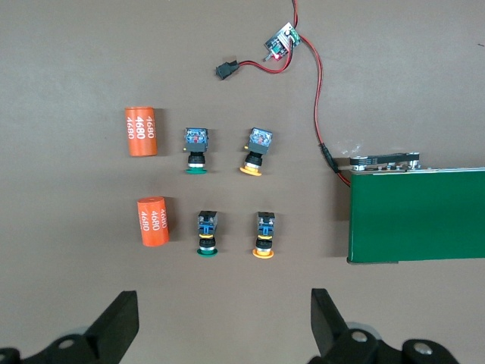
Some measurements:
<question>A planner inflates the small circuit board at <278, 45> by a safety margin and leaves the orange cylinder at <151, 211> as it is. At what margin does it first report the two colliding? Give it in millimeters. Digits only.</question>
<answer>289</answer>
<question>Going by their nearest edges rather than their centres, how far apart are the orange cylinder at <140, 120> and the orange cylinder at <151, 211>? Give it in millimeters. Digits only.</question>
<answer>73</answer>
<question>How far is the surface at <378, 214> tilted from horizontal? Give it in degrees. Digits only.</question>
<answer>2</answer>
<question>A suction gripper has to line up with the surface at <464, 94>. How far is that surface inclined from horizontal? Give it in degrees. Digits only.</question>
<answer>0</answer>
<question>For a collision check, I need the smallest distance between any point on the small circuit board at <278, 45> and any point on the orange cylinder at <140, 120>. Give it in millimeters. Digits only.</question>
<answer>201</answer>
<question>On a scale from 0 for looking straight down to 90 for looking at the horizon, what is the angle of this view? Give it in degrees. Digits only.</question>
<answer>11</answer>
